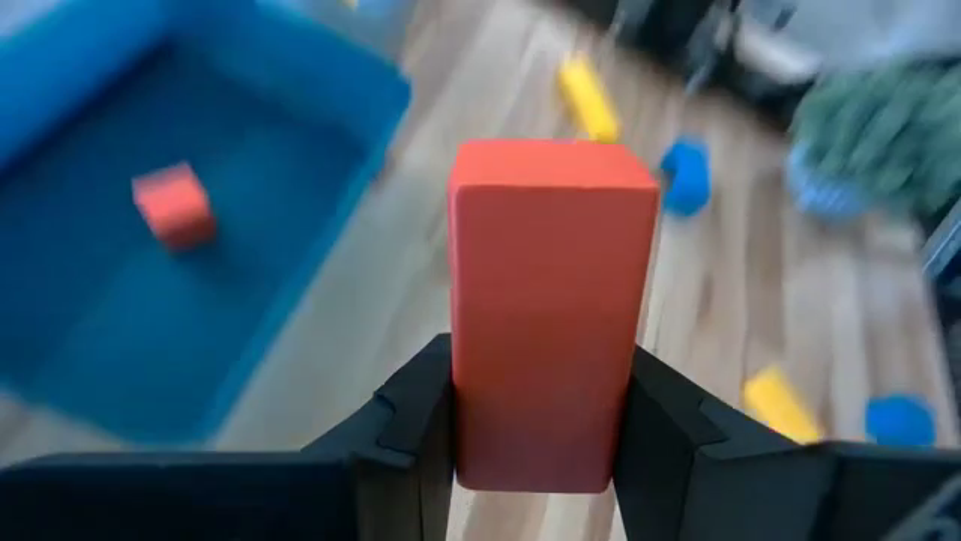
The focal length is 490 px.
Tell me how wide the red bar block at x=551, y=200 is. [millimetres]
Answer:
Around 30 millimetres across.
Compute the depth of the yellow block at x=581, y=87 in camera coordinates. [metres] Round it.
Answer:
0.46 metres or so.
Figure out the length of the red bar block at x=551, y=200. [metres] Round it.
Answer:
It's 0.07 metres long.
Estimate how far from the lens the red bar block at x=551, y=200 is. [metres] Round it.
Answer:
0.07 metres from the camera.
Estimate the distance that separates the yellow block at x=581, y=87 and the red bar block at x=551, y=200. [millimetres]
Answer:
Close to 429 millimetres.
